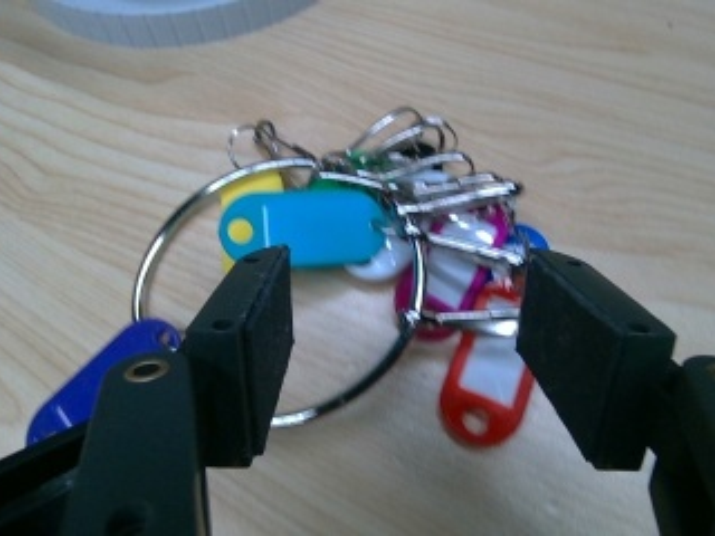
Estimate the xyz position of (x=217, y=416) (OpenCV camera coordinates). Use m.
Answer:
(-0.021, 0.022, 0.072)

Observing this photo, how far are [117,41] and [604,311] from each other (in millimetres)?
222

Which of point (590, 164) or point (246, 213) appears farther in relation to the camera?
point (590, 164)

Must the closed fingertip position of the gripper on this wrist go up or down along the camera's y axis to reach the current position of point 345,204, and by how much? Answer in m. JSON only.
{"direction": "up", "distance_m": 0.025}

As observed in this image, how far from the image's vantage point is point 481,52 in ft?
0.659

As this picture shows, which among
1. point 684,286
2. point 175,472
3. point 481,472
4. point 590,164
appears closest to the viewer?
point 175,472

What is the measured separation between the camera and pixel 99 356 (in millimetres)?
126

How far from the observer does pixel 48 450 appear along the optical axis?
2.50 inches

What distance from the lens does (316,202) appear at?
0.140m

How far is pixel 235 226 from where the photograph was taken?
13.7 centimetres

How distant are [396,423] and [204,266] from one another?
76 millimetres

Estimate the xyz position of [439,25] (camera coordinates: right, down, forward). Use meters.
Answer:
(0.036, -0.106, 0.210)

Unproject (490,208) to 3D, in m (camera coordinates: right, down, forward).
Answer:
(0.040, -0.018, 0.144)

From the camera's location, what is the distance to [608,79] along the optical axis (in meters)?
0.190

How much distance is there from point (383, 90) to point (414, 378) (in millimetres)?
116

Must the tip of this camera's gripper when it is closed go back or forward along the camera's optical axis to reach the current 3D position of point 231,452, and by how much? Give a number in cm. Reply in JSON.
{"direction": "back", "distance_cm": 3.8}

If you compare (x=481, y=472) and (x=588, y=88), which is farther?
(x=588, y=88)

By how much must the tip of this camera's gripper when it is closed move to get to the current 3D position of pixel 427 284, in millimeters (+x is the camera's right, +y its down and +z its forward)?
(9, -2, 29)

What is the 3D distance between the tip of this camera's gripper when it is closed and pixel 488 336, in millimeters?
34

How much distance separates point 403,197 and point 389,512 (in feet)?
0.280

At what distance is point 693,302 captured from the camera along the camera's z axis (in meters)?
0.142

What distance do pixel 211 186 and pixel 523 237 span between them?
0.104 metres

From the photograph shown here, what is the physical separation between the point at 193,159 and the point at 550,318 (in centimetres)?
13.9

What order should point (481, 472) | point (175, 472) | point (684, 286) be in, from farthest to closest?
1. point (684, 286)
2. point (481, 472)
3. point (175, 472)

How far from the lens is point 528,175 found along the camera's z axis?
0.167 meters

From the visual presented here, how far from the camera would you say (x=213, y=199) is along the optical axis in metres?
0.167
